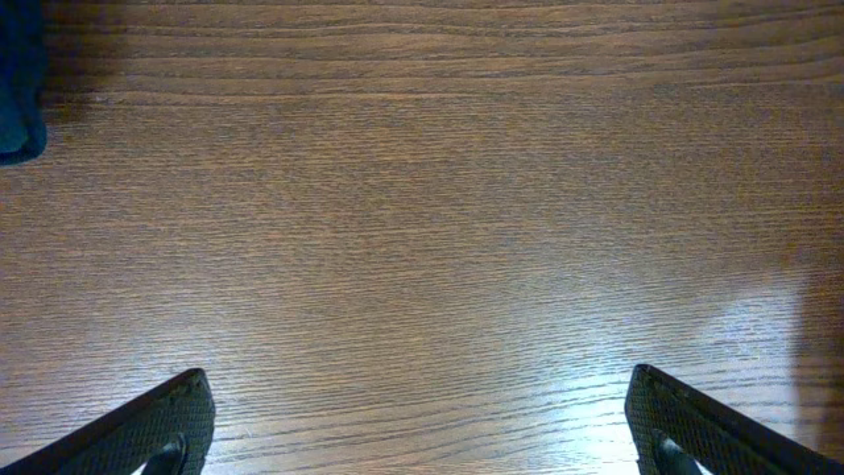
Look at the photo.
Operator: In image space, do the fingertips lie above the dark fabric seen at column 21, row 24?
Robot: No.
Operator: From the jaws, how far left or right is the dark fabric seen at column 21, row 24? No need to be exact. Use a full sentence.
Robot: The sideways correction needed to align the end effector with the dark fabric seen at column 21, row 24 is 13 cm to the left.
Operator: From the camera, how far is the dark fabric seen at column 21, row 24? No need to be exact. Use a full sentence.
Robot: Relative to the camera, the dark fabric seen at column 21, row 24 sits at a depth of 14 cm.
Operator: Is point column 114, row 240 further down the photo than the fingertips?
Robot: No.
